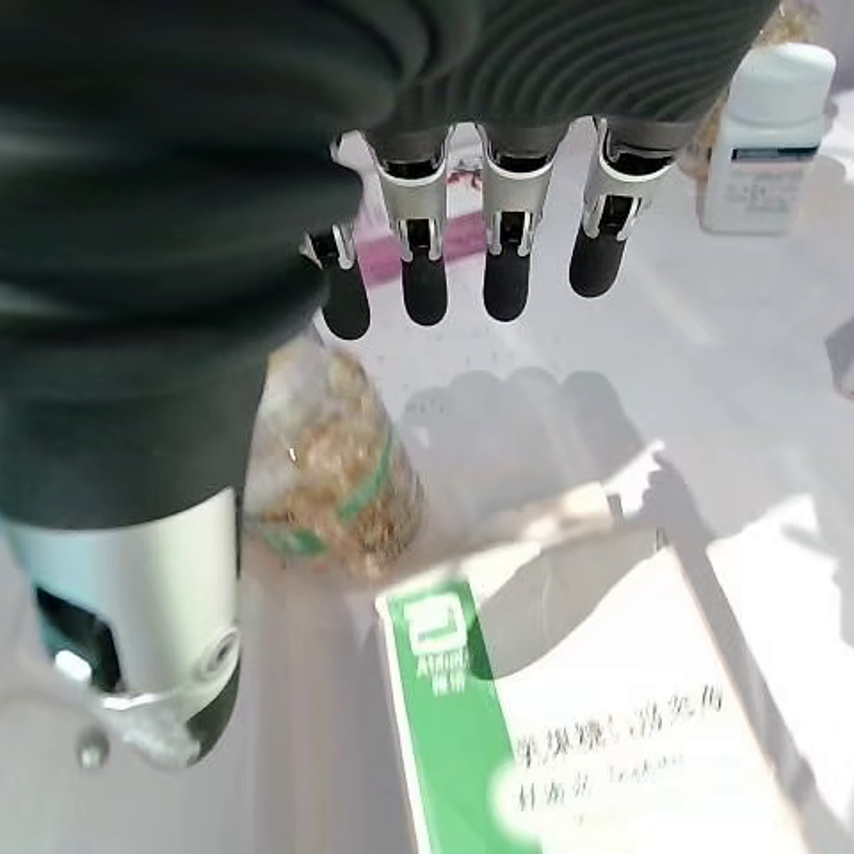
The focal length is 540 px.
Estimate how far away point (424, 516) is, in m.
0.202
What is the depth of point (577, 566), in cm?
13.3
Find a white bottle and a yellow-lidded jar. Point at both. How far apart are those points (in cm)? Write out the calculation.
White bottle: pixel (769, 141), depth ≈ 23.3 cm
Yellow-lidded jar: pixel (335, 470), depth ≈ 15.6 cm
Offset across the image ≈ 21.4 cm
Depth offset = 23.3 - 15.6 = 7.7 cm
Distance = √(offset across the image² + depth offset²) = √(21.4² + 7.7²) = 22.7 cm
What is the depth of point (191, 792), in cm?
17.4
